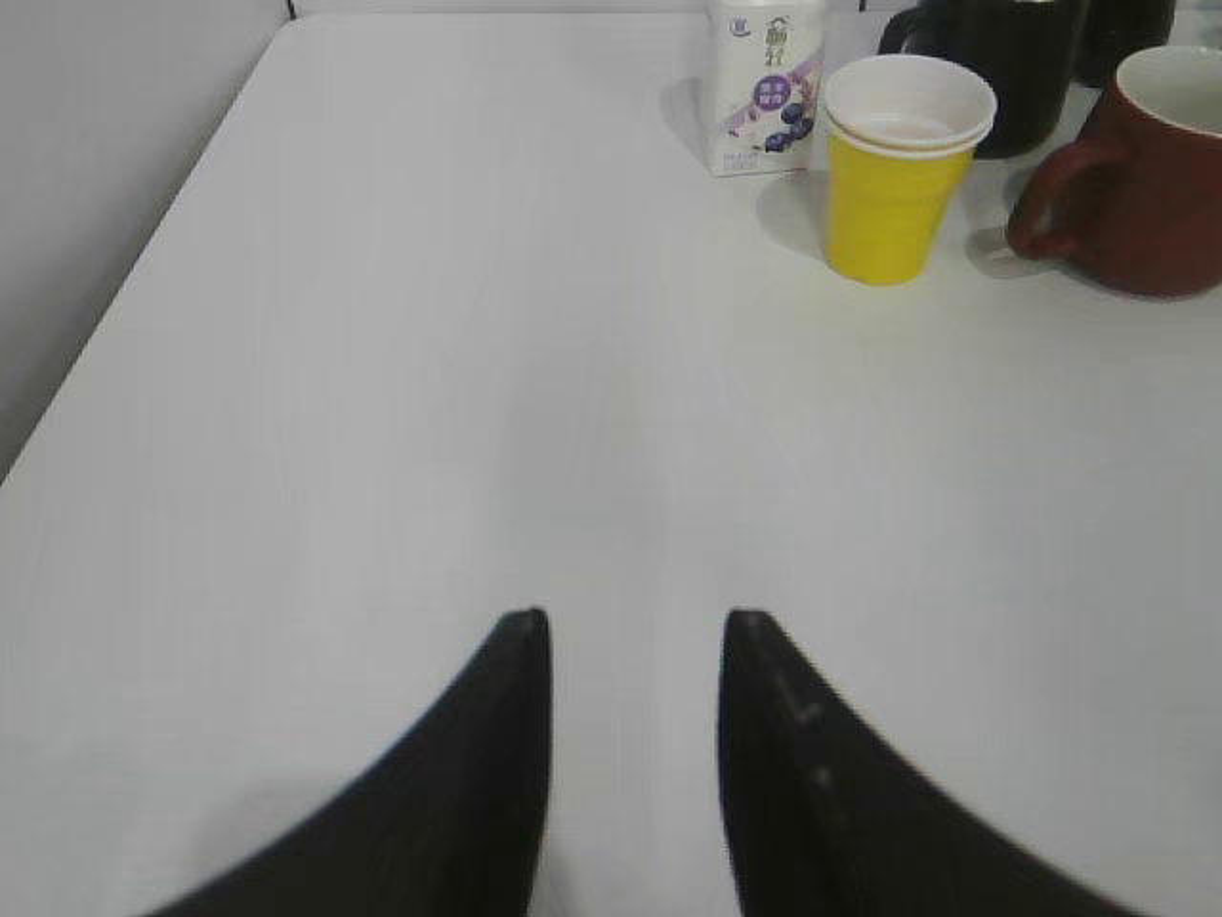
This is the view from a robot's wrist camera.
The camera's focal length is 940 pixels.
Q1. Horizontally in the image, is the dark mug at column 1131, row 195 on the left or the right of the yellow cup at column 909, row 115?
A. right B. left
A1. A

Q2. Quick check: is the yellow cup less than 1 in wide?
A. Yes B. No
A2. B

